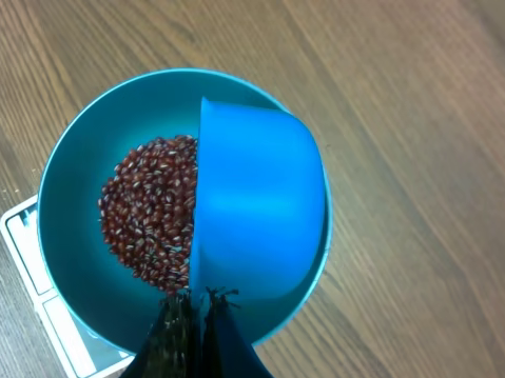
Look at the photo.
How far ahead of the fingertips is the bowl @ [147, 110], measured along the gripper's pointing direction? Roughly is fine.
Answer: 157mm
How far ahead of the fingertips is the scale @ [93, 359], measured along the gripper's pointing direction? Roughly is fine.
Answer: 112mm
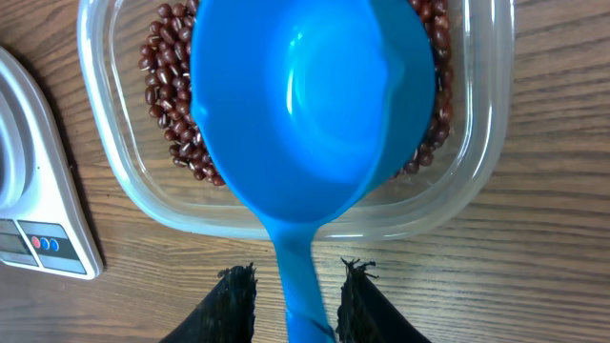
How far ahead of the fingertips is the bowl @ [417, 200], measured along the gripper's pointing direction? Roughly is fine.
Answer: 72mm
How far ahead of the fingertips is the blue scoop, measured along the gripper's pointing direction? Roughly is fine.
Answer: 68mm
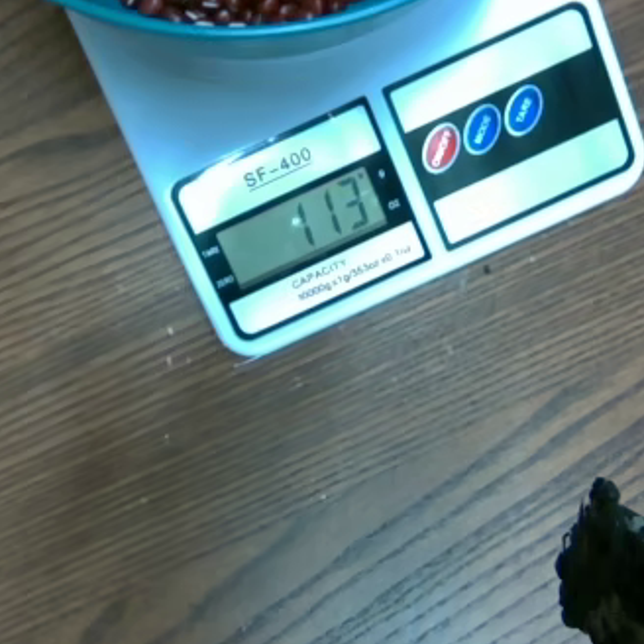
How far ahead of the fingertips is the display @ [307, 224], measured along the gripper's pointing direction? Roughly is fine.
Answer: 125mm
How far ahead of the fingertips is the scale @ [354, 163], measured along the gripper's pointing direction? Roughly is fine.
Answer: 131mm
